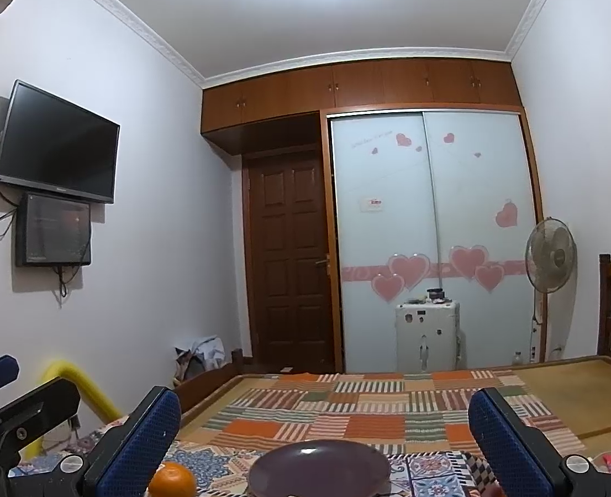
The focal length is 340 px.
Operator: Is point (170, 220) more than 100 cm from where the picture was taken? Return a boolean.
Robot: true
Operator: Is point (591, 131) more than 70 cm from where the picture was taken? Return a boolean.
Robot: true
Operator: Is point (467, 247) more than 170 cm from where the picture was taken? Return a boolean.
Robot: true
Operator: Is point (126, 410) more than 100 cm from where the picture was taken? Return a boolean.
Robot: true
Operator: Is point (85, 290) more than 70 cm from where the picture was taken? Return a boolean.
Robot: true
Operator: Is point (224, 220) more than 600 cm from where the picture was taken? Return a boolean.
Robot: false
